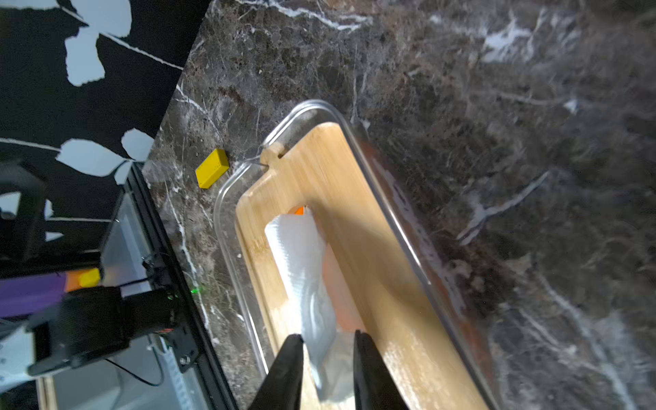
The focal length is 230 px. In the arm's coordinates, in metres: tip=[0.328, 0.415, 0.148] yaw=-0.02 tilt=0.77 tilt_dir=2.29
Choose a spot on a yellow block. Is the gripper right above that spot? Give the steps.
Yellow block: at (213, 167)
Where the gripper would land: (326, 342)
Offset right in the image ≈ -0.258 m
Offset up in the image ≈ 0.125 m
Image right, in the arm's axes = (cos(yaw), sin(yaw)) = (cos(-0.02), sin(-0.02)) = (1.000, -0.020)
Image up, in the arm's axes = (-sin(yaw), cos(yaw)) = (0.020, 1.000)
Move = offset right * image right + offset up * image up = -0.258 * (1.000, -0.020) + 0.125 * (0.020, 1.000) = (-0.256, 0.130) m
New position = tip + move = (0.328, 0.415) + (-0.256, 0.130) = (0.072, 0.545) m
Length of the move = sqrt((-0.256)^2 + 0.130^2) = 0.287 m
Lined up (within 0.02 m)? 0.287 >= 0.02, so no
